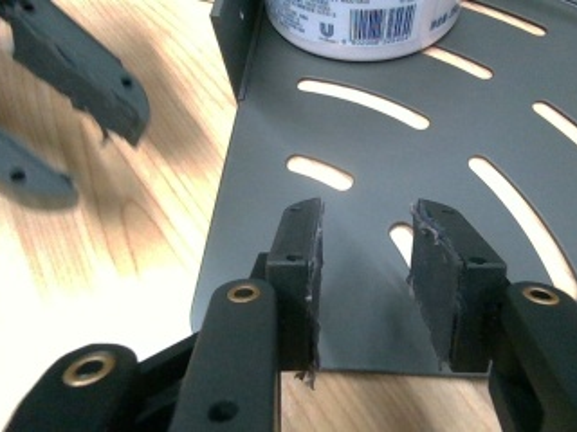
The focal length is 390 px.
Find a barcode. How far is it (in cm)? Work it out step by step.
Pixel: (379, 24)
Edges: (351, 27), (412, 23)
Size in the image = √((412 - 351)² + (27 - 23)²) = 61 px
Physical size ≈ 2.4 cm
Depth = focal length × physical size / size in the image = 390 × 2.4 / 61 = 15.3 cm
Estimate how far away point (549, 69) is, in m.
0.163
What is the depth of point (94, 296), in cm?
12.1
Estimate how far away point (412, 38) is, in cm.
15.9
